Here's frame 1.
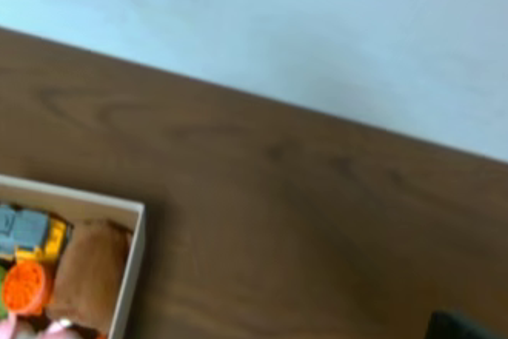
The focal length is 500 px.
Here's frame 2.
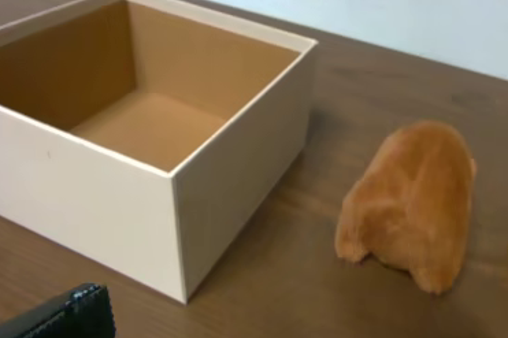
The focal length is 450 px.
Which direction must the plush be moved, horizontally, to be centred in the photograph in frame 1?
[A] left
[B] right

B

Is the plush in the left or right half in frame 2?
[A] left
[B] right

B

